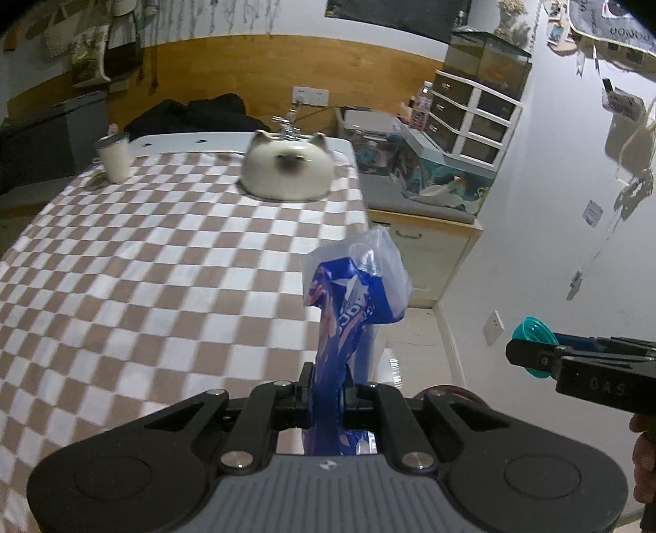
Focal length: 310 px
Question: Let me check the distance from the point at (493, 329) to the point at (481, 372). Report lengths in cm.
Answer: 17.0

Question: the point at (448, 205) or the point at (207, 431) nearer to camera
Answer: point at (207, 431)

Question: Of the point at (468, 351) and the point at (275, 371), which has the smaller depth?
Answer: point at (275, 371)

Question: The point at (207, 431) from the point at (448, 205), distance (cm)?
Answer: 115.2

